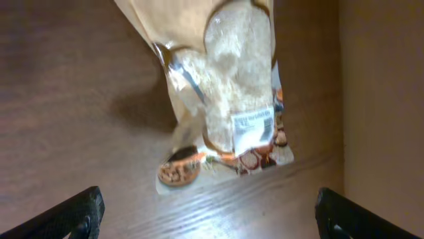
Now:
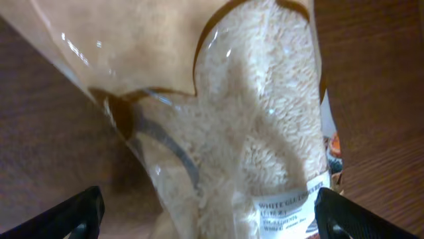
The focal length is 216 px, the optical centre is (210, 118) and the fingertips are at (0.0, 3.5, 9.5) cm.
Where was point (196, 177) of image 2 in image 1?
[203, 99]
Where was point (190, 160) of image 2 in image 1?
[200, 90]
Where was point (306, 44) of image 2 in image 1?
[266, 30]
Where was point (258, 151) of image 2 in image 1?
[235, 89]
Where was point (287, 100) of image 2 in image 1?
[253, 62]
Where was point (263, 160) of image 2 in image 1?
[238, 95]
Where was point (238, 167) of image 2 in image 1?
[224, 97]
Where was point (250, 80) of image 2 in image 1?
[233, 48]
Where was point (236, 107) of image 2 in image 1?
[226, 63]
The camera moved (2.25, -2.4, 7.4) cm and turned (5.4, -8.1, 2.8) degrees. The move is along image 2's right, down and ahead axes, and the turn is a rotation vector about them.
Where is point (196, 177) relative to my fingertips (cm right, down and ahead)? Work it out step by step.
Same point in image 1: (203, 99)
Lens distortion: small
Without the rotation = (203, 99) rotated by (-5.4, 8.1, -2.8) degrees = (233, 119)
Parallax in y = 119 − 177 = -58 px
Pixels from centre = 119 − 118 = 1 px
Depth = (focal length × move down − pixels from centre × move ahead) ÷ parallax = (216 × (-2.4) − 1 × 7.4) ÷ (-58) = (-518.4 − 7.4) ÷ (-58) = -525.8 ÷ (-58) = 9.1 cm
Right of the camera = (x − centre x) × depth ÷ focal length = (196 − 210) × 9.1 ÷ 216 = -0.6 cm
Down from the camera = (y − centre y) × depth ÷ focal length = (177 − 118) × 9.1 ÷ 216 = 2.5 cm
Offset = (right, down, depth) − fingertips = (-0.6, 2.5, 9.1) − (0.0, 3.5, 9.5) = (-0.6, -1.0, -0.4) cm
Between the fingers? maybe
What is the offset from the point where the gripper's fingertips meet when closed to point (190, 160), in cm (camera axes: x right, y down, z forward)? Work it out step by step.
Same point in image 1: (200, 90)
Lens distortion: small
Without the rotation = (200, 90) rotated by (-5.4, 8.1, -2.8) degrees = (230, 110)
Parallax in y = 110 − 160 = -50 px
Pixels from centre = 110 − 118 = -8 px
Depth = (focal length × move down − pixels from centre × move ahead) ÷ parallax = (216 × (-2.4) − (-8) × 7.4) ÷ (-50) = (-518.4 − (-59.2)) ÷ (-50) = -459.2 ÷ (-50) = 9.2 cm
Right of the camera = (x − centre x) × depth ÷ focal length = (190 − 210) × 9.2 ÷ 216 = -0.9 cm
Down from the camera = (y − centre y) × depth ÷ focal length = (160 − 118) × 9.2 ÷ 216 = 1.8 cm
Offset = (right, down, depth) − fingertips = (-0.9, 1.8, 9.2) − (0.0, 3.5, 9.5) = (-0.9, -1.7, -0.3) cm
Between the fingers? maybe
